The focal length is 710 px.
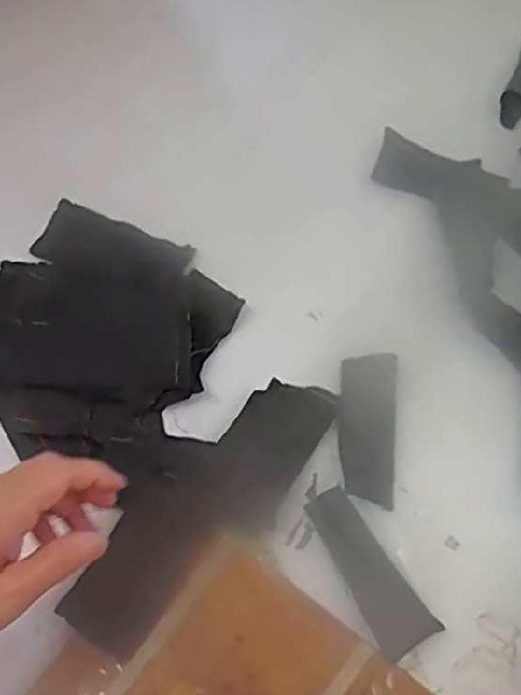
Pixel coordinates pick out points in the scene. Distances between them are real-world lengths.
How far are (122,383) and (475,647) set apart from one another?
0.281 meters

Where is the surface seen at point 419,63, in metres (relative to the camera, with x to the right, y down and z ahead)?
(0.136, -0.244, 0.652)

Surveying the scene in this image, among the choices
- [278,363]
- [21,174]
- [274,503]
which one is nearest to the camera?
[274,503]

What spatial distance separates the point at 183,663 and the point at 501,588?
20.4 cm

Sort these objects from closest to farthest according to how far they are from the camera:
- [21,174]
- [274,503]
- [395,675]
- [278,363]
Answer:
1. [395,675]
2. [274,503]
3. [278,363]
4. [21,174]

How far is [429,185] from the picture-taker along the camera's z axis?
0.581m

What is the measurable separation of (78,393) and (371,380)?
0.201m

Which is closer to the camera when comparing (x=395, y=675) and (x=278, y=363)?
(x=395, y=675)

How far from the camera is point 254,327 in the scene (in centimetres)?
52.6

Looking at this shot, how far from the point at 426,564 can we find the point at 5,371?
0.310 meters

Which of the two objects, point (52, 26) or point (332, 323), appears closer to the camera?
point (332, 323)

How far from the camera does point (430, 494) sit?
18.71 inches

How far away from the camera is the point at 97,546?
0.346 meters

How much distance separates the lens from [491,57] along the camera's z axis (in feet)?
2.168

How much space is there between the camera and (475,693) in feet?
1.369

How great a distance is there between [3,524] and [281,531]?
0.191 m

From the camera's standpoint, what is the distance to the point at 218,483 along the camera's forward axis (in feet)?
1.514

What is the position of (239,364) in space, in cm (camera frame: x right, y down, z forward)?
(-1.5, 1.3, 50.5)

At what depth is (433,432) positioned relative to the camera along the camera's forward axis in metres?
0.496

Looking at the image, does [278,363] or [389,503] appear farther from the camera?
[278,363]

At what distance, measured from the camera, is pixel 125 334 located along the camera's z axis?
49.5cm

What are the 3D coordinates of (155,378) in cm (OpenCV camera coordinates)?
(-7.2, 2.2, 48.4)

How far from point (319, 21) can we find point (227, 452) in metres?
0.399
